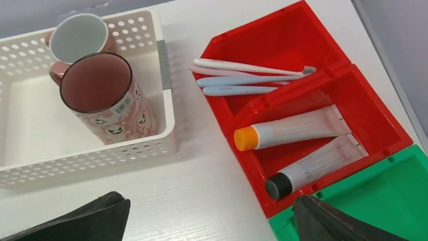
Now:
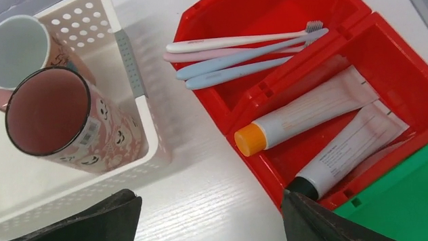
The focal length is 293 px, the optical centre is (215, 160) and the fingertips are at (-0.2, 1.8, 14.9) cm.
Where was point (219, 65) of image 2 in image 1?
[231, 82]
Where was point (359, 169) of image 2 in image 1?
[327, 177]
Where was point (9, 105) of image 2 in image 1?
[65, 73]
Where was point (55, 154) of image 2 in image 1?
[94, 114]
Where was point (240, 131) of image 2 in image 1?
[239, 129]
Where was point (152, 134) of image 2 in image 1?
[171, 118]
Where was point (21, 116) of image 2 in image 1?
[73, 82]
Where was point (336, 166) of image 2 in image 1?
[309, 170]
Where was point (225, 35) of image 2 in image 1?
[241, 62]
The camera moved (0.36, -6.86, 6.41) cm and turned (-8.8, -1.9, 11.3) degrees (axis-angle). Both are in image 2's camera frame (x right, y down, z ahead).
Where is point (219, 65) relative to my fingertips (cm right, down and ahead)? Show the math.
In image 1: (231, 82)
Lens distortion: small
With the camera's turn undone = (231, 82) rotated by (8.8, 1.9, -11.3) degrees = (221, 29)
Shift in y = 29 - 65 = -36 px
Pixels from centre = 29 - 160 = -131 px
Depth = (focal length × move down - pixels from centre × move ahead) / shift = (293 × (-6.86) - (-131) × 6.41) / (-36) = (-2009.98 - (-839.71)) / (-36) = -1170.27 / (-36) = 32.5 cm
Right of the camera = (x - centre x) × depth / focal length = (219 - 215) × 32.5 / 293 = 0.4 cm
Down from the camera = (y - centre y) × depth / focal length = (65 - 160) × 32.5 / 293 = -10.5 cm
Offset = (right, down, depth) - fingertips = (0.4, -10.5, 32.5) - (-0.2, 1.8, 14.9) = (0.6, -12.3, 17.6) cm
If I closed now, would that point be between the fingertips? no
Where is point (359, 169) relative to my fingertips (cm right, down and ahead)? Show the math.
In image 1: (327, 177)
Lens distortion: small
With the camera's turn undone = (327, 177) rotated by (8.8, 1.9, -11.3) degrees = (336, 108)
Shift in y = 108 - 169 = -61 px
Pixels from centre = 108 - 160 = -52 px
Depth = (focal length × move down - pixels from centre × move ahead) / shift = (293 × (-6.86) - (-52) × 6.41) / (-61) = (-2009.98 - (-333.32)) / (-61) = -1676.66 / (-61) = 27.5 cm
Right of the camera = (x - centre x) × depth / focal length = (359 - 215) × 27.5 / 293 = 13.5 cm
Down from the camera = (y - centre y) × depth / focal length = (169 - 160) × 27.5 / 293 = 0.8 cm
Offset = (right, down, depth) - fingertips = (13.5, 0.8, 27.5) - (-0.2, 1.8, 14.9) = (13.7, -1.0, 12.6) cm
If I closed now, would that point be between the fingertips? no
